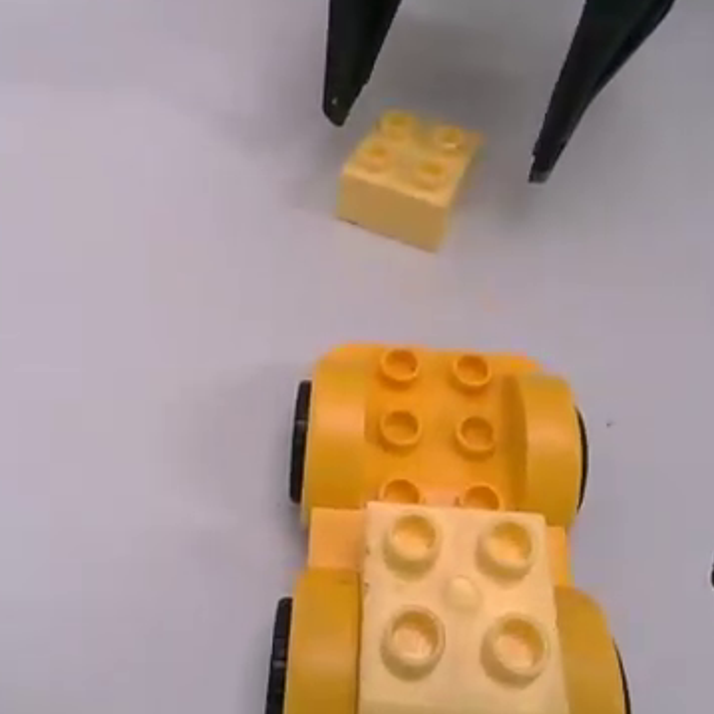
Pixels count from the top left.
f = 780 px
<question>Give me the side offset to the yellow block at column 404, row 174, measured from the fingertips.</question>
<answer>Right by 0.023 m.</answer>
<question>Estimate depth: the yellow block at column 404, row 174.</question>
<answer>Approximately 0.224 m.</answer>
